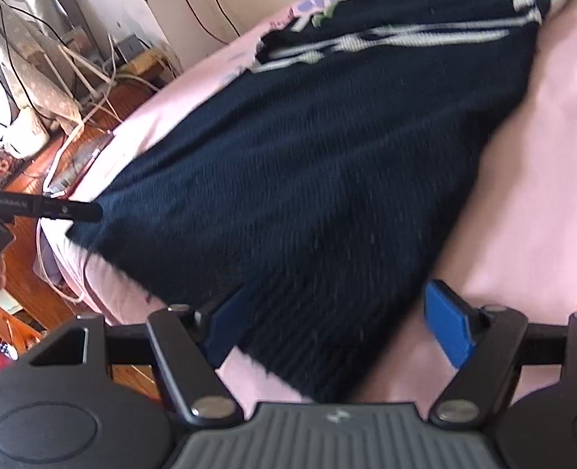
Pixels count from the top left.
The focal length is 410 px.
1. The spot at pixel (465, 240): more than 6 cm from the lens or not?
Yes
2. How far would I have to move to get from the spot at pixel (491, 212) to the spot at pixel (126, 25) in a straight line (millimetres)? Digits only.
924
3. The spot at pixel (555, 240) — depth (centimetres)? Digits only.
13.4
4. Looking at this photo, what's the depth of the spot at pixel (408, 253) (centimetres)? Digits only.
16.2
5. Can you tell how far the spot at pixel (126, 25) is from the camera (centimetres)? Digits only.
80.9
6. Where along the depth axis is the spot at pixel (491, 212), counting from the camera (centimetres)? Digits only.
16.1
